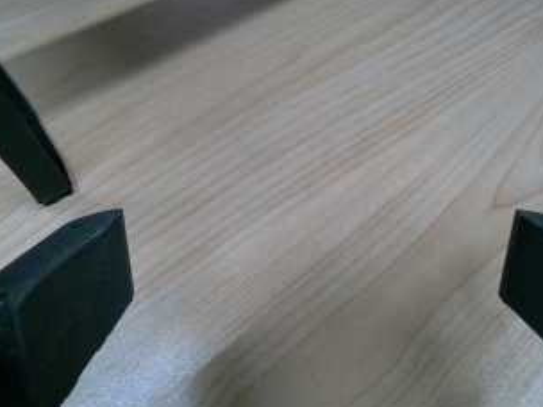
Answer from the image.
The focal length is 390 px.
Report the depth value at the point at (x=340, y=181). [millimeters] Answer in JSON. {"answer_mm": 220}
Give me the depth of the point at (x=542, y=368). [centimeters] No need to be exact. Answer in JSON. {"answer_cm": 15}
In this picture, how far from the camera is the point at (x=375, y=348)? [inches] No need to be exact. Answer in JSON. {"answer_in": 6}
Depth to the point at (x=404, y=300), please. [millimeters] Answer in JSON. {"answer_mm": 171}
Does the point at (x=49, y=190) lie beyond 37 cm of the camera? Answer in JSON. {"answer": false}
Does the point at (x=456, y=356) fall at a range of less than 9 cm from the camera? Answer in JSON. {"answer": false}
